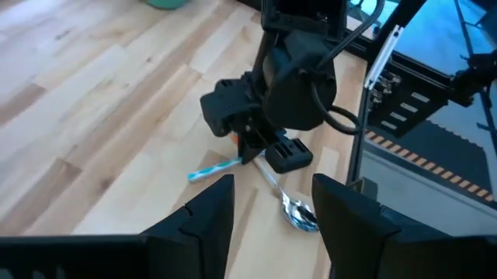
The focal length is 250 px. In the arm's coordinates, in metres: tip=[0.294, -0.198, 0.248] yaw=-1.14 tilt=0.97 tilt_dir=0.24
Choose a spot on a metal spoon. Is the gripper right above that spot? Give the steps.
Metal spoon: at (297, 212)
Spot straight below the gripper: (204, 266)
Gap right in the picture ≈ 0.127 m
Gap up in the picture ≈ 0.075 m
Picture right, in the arm's axes = (cos(yaw), sin(yaw)) = (cos(-1.14), sin(-1.14)) = (0.418, -0.909)
Picture up, in the arm's axes = (-sin(yaw), cos(yaw)) = (0.909, 0.418)
Move = gap right · picture right + gap up · picture up = 0.127 · (0.418, -0.909) + 0.075 · (0.909, 0.418) = (0.121, -0.084) m
Goal = tip + move = (0.294, -0.198) + (0.121, -0.084) = (0.415, -0.282) m
Distance to move = √(0.121² + (-0.084)²) = 0.147 m
Lined up (within 0.02 m)? 0.147 ≥ 0.02, so no
